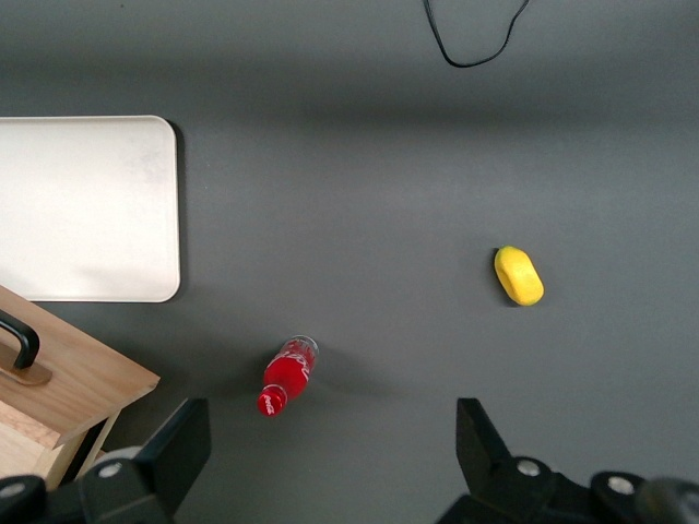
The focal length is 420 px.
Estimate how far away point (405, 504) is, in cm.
63.7
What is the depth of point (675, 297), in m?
0.599
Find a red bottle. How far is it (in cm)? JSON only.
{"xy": [287, 373], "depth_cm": 49.1}
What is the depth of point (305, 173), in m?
0.603
